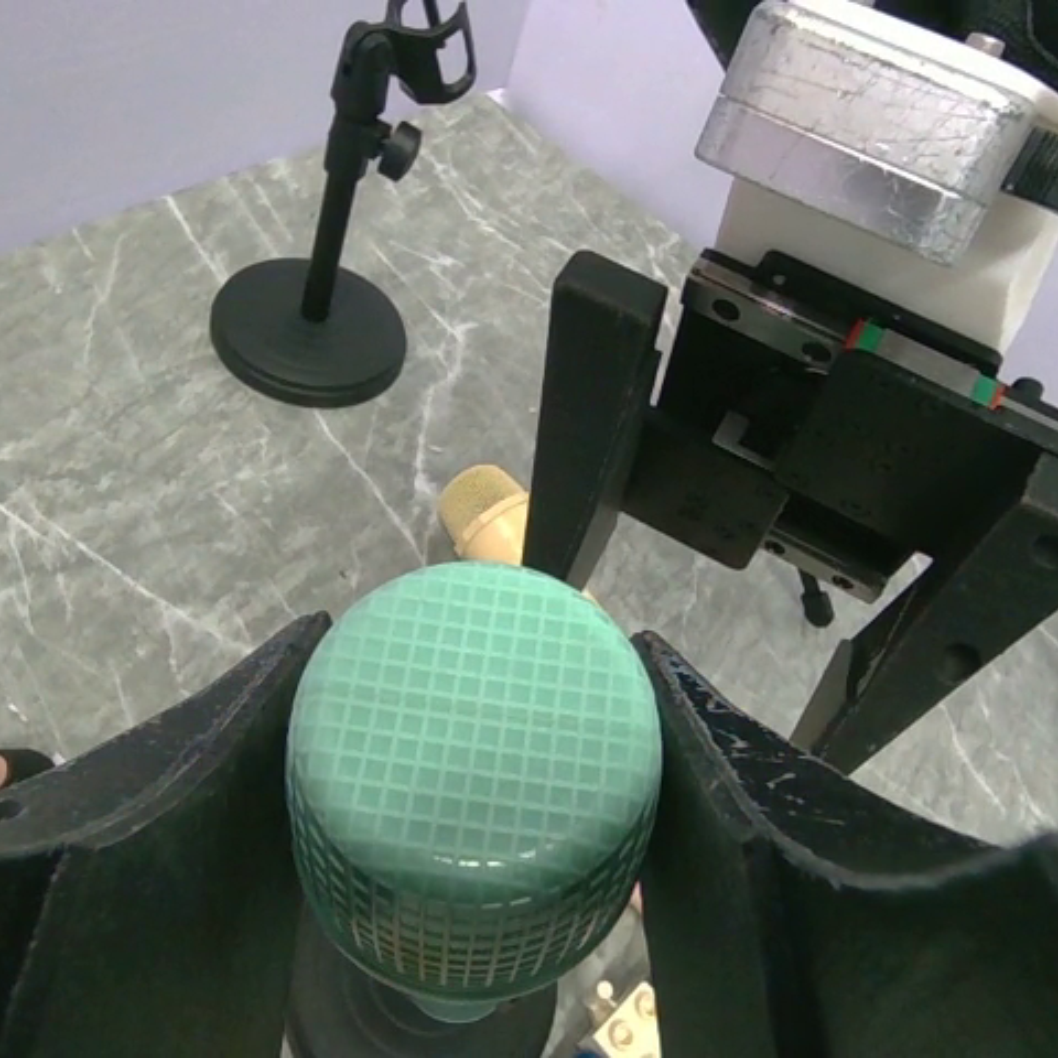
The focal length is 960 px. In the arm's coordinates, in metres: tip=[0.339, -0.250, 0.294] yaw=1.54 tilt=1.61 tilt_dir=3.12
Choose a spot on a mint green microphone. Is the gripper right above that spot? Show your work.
Mint green microphone: at (474, 728)
Going straight down, the gripper lands at: (295, 1055)
Gap right in the picture: about -0.007 m (measured in the arm's xy plane; from this camera angle, the point appears right of the landing spot)
Gap up in the picture: about -0.030 m (measured in the arm's xy plane; from this camera angle, the point appears above the landing spot)
Picture right, in the arm's axes = (cos(yaw), sin(yaw)) = (cos(1.54), sin(1.54)) = (0.031, 1.000)
Picture up, in the arm's axes = (-sin(yaw), cos(yaw)) = (-1.000, 0.031)
Move = gap right * picture right + gap up * picture up = -0.007 * (0.031, 1.000) + (-0.030) * (-1.000, 0.031) = (0.030, -0.008) m
New position = tip + move = (0.339, -0.250) + (0.030, -0.008) = (0.369, -0.258) m
Length of the move = sqrt(0.030^2 + (-0.008)^2) = 0.031 m
Lined up (within 0.02 m)? 0.031 >= 0.02, so no
